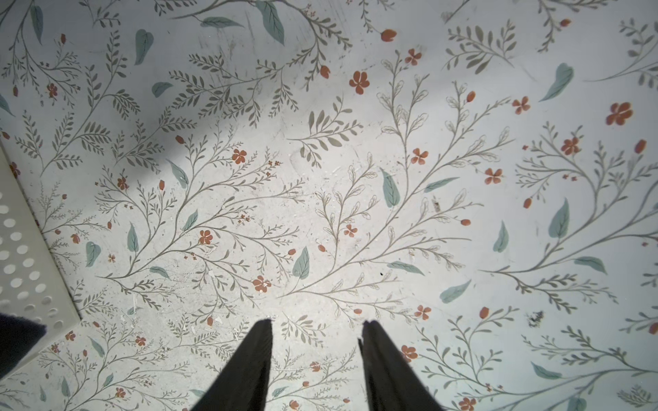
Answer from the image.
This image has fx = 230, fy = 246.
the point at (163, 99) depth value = 9.0 inches
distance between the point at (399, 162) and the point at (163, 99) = 9.3 inches
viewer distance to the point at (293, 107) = 8.4 inches
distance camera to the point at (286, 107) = 8.4 inches
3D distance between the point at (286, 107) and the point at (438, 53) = 5.3 inches
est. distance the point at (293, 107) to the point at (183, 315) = 9.9 inches
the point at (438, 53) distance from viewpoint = 7.4 inches
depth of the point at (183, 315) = 10.5 inches
